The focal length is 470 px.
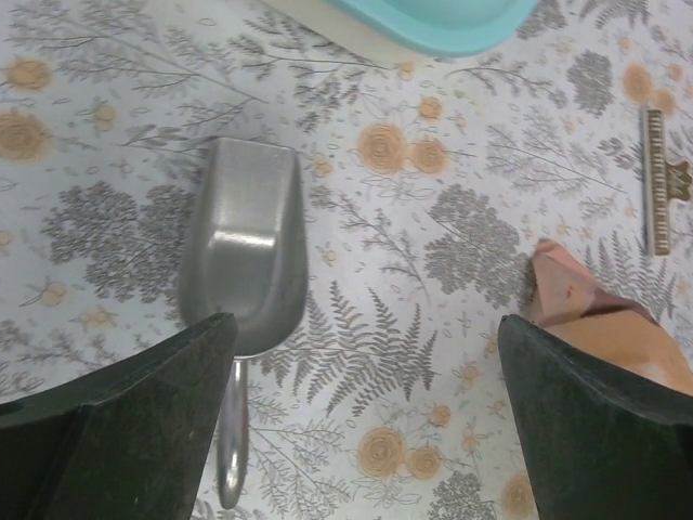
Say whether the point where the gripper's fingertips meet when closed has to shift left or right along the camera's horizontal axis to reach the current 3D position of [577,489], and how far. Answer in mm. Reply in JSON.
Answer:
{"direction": "right", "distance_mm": 40}

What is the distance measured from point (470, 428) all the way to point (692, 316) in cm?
28.8

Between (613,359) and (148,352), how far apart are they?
0.32 metres

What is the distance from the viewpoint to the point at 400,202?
0.37 metres

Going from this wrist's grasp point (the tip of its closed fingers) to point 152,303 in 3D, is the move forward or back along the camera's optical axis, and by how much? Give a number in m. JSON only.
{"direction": "forward", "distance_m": 0.166}

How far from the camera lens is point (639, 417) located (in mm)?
69

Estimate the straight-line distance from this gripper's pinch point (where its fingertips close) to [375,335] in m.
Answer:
0.22

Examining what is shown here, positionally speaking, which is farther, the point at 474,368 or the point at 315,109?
the point at 474,368

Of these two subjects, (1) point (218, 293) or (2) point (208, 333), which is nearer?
(2) point (208, 333)

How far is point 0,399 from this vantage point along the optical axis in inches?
11.41

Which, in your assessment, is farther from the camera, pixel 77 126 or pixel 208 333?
pixel 77 126

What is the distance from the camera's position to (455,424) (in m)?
0.38

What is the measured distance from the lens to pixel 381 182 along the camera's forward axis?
1.194 feet

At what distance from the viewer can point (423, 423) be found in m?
0.37

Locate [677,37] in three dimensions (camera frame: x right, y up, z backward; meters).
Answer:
(0.346, 0.233, -0.463)

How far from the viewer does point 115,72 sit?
1.014 feet

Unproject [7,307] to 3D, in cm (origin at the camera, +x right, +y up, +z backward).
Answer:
(-20.4, -2.9, -29.1)

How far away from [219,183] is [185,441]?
0.22 meters

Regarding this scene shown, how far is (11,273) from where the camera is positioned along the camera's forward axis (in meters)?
0.29

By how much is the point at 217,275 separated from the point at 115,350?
3.12 inches

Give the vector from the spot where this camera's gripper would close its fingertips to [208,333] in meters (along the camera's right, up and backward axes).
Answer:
(-0.044, 0.001, 0.021)

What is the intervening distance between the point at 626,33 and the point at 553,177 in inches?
6.87

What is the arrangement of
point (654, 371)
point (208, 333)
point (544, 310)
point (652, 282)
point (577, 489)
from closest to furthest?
point (577, 489)
point (208, 333)
point (654, 371)
point (544, 310)
point (652, 282)

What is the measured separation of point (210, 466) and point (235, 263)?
5.56 inches

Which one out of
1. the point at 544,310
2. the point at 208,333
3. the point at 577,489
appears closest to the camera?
the point at 577,489

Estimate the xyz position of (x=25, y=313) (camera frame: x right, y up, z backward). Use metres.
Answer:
(-0.196, -0.033, -0.294)

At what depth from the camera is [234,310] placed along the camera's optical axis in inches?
12.75
